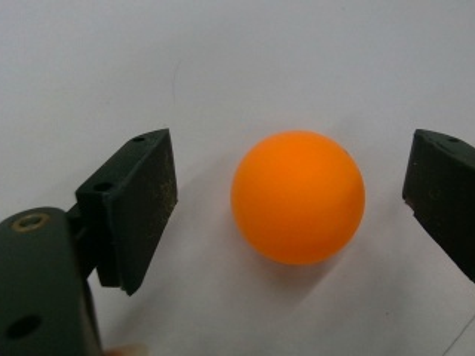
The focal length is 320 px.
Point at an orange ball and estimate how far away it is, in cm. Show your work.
Location: (297, 189)
Opposite edges: (232, 197), (364, 197)
Size in the image = 364 − 232 = 132 px
True size ≈ 3.7 cm
Distance = focal length × true size ÷ size in the image = 320 × 3.7 ÷ 132 = 9.0 cm
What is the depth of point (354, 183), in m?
0.09
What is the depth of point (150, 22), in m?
0.14
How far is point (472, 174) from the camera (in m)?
0.07
